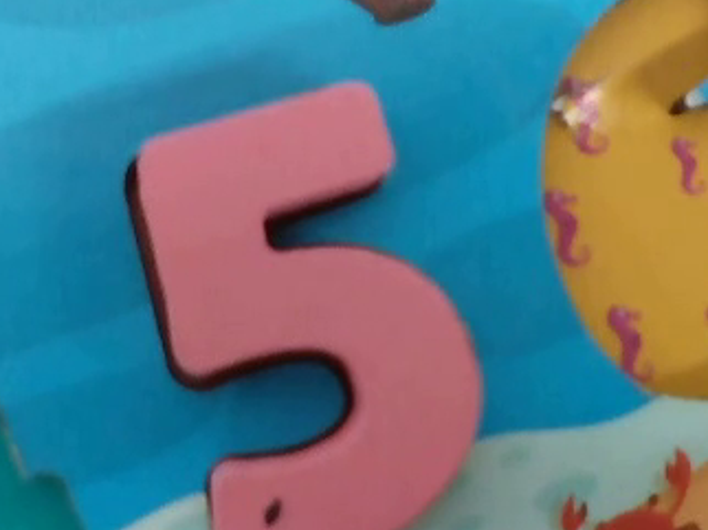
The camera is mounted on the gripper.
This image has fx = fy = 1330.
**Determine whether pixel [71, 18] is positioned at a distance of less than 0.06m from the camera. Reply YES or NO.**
NO

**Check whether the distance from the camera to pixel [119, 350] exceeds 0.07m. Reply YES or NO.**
YES

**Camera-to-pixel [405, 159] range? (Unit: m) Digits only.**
0.117

